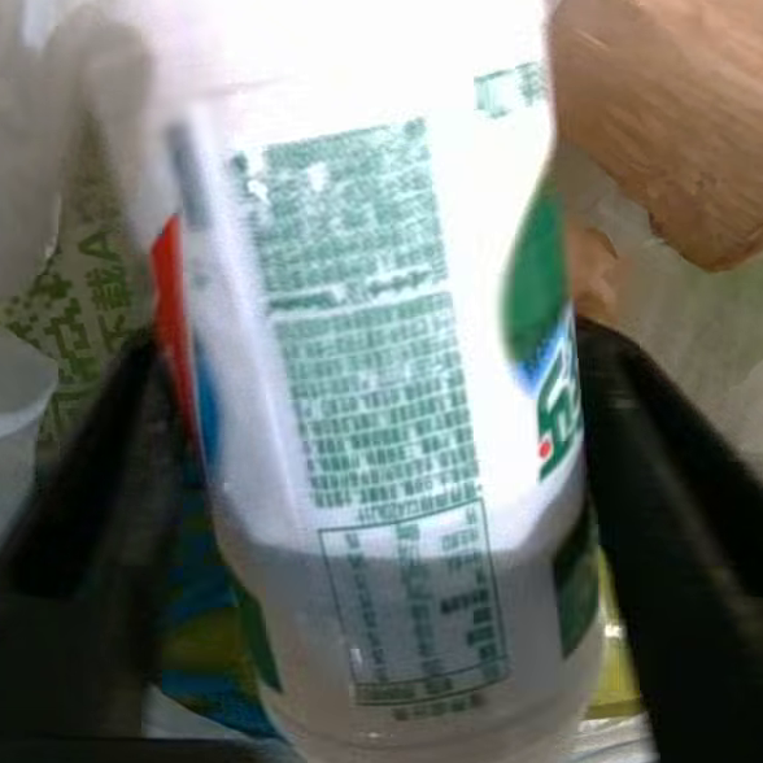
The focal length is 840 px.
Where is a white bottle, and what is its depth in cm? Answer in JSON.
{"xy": [315, 81], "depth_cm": 7.2}
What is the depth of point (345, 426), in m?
0.079
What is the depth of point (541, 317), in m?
0.083
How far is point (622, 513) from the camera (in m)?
0.090
